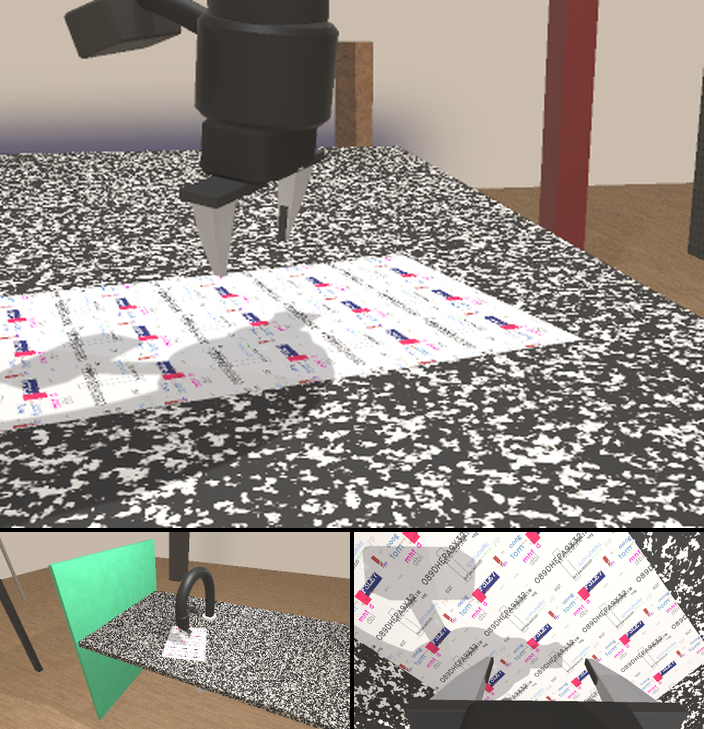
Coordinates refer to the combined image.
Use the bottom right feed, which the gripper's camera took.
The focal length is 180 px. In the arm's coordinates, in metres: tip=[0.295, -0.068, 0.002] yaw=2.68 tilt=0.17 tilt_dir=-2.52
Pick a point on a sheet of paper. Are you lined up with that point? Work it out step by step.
Sheet of paper: at (521, 611)
Where the gripper would land: (533, 640)
Offset right in the picture ≈ -0.011 m
Offset up in the picture ≈ 0.027 m
Picture right, in the arm's axes = (cos(yaw), sin(yaw)) = (cos(2.68), sin(2.68)) = (-0.895, 0.445)
Picture up, in the arm's axes = (-sin(yaw), cos(yaw)) = (-0.445, -0.895)
Move = offset right * picture right + offset up * picture up = -0.011 * (-0.895, 0.445) + 0.027 * (-0.445, -0.895) = (-0.002, -0.029) m
Goal = tip + move = (0.295, -0.068) + (-0.002, -0.029) = (0.293, -0.097) m
Distance to move = sqrt((-0.002)^2 + (-0.029)^2) = 0.029 m
Lined up (within 0.02 m)? 0.029 >= 0.02, so no
